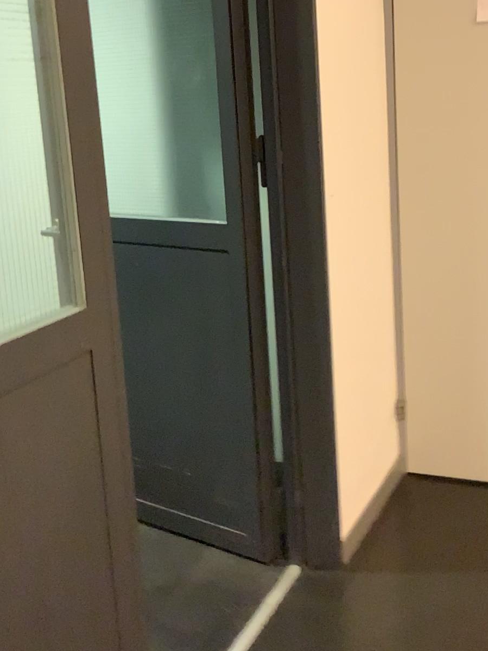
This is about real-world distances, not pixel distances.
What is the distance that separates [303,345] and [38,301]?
1.11 metres

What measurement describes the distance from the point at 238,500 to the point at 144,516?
0.37m

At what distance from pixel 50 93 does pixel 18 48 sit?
0.10 metres

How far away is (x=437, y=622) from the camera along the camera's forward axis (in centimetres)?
234

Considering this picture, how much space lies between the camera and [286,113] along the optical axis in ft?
7.63

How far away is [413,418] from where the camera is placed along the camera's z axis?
10.4ft

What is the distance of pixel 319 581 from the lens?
2.58 meters

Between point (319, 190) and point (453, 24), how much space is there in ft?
2.72

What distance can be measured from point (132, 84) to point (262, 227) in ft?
2.03

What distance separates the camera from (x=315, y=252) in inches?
95.7

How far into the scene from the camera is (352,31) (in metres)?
2.60

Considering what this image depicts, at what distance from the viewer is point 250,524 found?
8.90ft

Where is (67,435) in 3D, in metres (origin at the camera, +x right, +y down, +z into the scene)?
(-0.32, 0.19, 1.61)

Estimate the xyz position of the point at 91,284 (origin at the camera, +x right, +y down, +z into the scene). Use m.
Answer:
(-0.28, -0.08, 1.63)

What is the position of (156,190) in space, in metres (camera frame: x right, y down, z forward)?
(-0.27, -0.41, 2.65)

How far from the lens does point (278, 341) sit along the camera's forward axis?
8.24 ft

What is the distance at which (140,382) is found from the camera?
285 centimetres
